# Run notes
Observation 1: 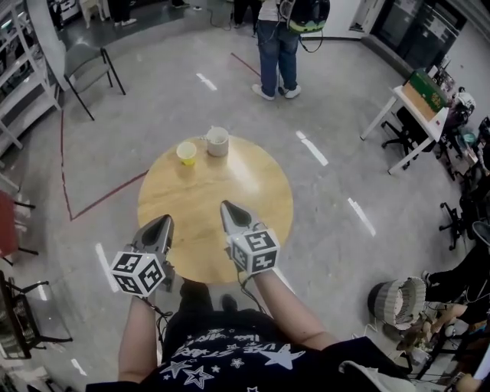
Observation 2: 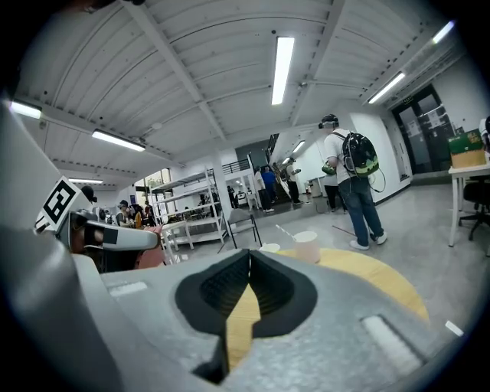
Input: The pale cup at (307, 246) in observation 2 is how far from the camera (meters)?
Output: About 0.33 m
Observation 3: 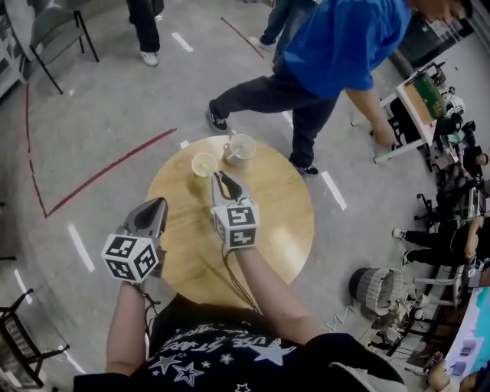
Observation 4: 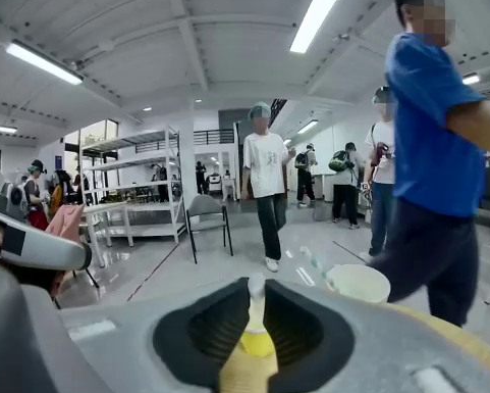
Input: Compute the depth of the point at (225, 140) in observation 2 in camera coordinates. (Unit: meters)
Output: About 3.36 m
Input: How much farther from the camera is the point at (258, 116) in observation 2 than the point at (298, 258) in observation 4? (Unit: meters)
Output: 1.01 m
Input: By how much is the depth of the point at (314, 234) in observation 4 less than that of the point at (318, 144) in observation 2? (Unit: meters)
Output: 1.42 m
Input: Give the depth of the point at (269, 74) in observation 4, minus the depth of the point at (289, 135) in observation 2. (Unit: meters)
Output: -1.65 m
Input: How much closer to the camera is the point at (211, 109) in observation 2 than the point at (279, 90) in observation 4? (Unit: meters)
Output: 0.75 m
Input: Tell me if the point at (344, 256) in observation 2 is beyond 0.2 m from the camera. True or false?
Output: True
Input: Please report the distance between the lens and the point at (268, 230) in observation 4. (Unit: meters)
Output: About 1.61 m
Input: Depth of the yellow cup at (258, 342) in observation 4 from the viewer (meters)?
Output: About 0.13 m
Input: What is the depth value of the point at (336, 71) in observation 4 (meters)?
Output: About 2.27 m
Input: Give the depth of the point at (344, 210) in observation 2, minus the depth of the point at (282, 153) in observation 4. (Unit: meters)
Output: 0.89 m
